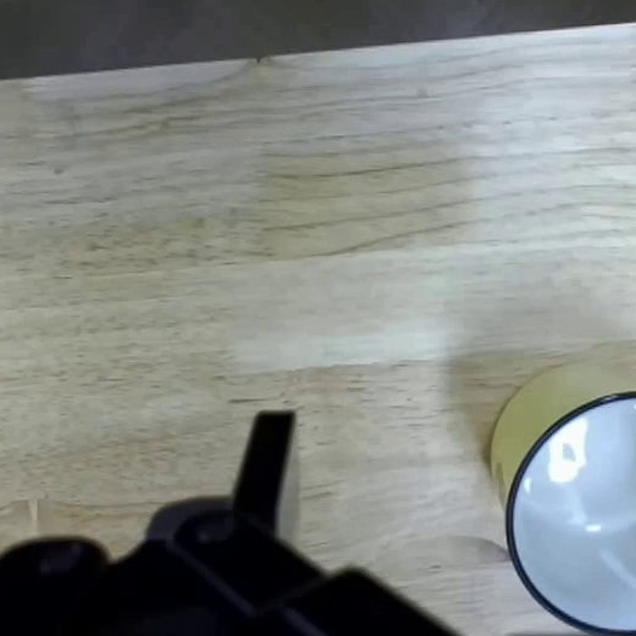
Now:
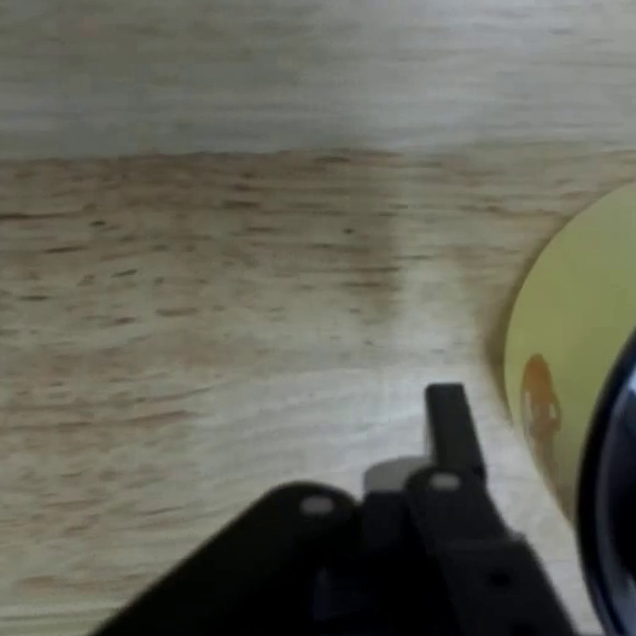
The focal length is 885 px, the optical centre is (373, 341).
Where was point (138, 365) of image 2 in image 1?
[306, 469]
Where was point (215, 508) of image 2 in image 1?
[346, 542]
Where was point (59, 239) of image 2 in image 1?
[267, 410]
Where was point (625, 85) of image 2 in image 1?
[543, 321]
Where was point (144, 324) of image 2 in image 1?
[309, 449]
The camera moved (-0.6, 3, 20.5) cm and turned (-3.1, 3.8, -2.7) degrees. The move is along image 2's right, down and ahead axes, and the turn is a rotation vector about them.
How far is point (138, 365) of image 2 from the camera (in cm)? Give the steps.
In image 1: (306, 469)
Lens distortion: small
Without the rotation = (306, 469) rotated by (3.1, -3.8, 2.7) degrees = (242, 417)
Disparity in x = 242 - 138 = 104 px
Pixels from centre = 242 - 373 = -131 px
Depth = (focal length · move right - pixels from centre · move ahead) / disparity = (885 · (-0.6) - (-131) · 20.5) / 104 = (-531 - (-2685.5)) / 104 = 2154.5 / 104 = 20.7 cm
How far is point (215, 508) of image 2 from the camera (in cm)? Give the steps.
In image 1: (346, 542)
Lens distortion: small
Without the rotation = (346, 542) rotated by (3.1, -3.8, 2.7) degrees = (279, 490)
Disparity in x = 279 - 215 = 64 px
Pixels from centre = 279 - 373 = -94 px
Depth = (focal length · move right - pixels from centre · move ahead) / disparity = (885 · (-0.6) - (-94) · 20.5) / 64 = (-531 - (-1927)) / 64 = 1396 / 64 = 21.8 cm
